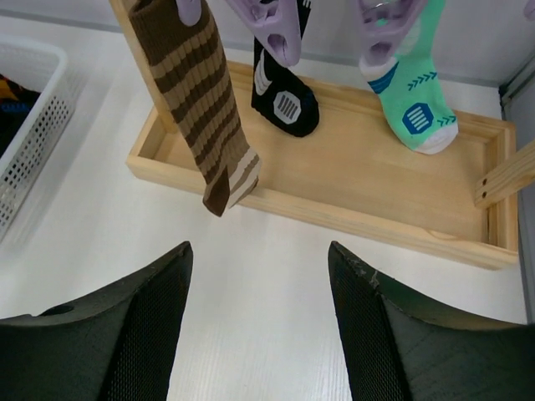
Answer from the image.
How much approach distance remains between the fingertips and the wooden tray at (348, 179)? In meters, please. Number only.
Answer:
0.289
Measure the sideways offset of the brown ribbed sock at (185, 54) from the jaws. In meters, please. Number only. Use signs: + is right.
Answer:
-0.047
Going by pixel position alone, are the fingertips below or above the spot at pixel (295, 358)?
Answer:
above
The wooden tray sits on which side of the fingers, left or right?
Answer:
right
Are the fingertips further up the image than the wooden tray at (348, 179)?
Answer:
no
